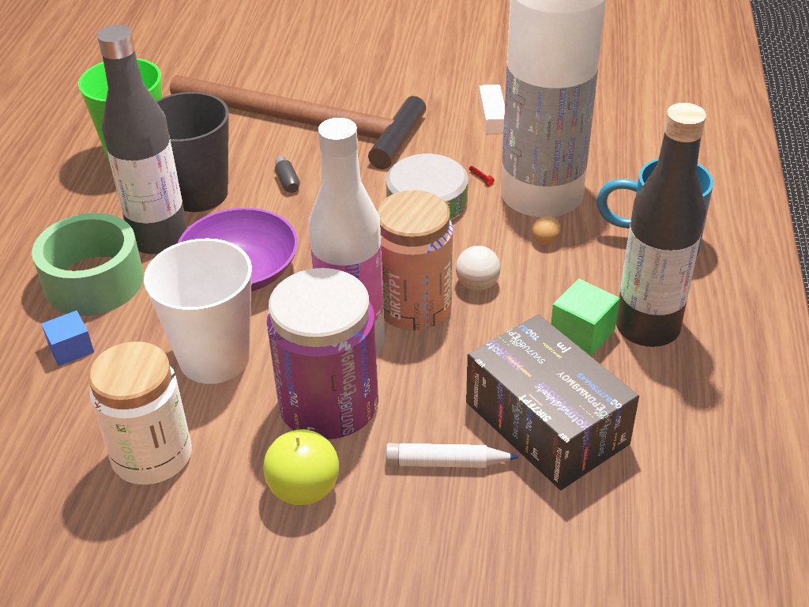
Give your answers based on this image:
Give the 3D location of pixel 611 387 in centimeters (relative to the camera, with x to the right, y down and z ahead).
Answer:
(16.6, 6.8, 89.5)

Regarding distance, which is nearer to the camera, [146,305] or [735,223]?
[146,305]

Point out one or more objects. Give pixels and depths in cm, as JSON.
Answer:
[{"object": "cup", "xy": [211, 328], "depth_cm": 93.1}, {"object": "hammer", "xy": [317, 113], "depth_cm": 126.1}]

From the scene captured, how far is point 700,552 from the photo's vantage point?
2.797 ft

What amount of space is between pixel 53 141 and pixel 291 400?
53.9cm

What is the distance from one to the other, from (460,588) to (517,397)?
0.157m

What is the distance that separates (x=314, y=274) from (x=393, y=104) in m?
0.462

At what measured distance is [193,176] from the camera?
3.708ft

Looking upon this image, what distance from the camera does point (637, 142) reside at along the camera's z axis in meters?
1.246

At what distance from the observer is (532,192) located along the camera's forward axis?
1134 mm

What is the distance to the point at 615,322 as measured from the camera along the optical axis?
1.019 meters

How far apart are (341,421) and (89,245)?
0.357m

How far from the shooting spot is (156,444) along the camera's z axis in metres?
0.875

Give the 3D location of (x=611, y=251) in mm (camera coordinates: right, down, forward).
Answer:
(207, -52, 1111)

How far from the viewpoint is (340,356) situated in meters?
0.871

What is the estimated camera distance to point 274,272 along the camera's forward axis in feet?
3.434

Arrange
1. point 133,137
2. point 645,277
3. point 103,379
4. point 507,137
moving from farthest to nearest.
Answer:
point 507,137
point 133,137
point 645,277
point 103,379

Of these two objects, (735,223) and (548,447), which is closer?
(548,447)
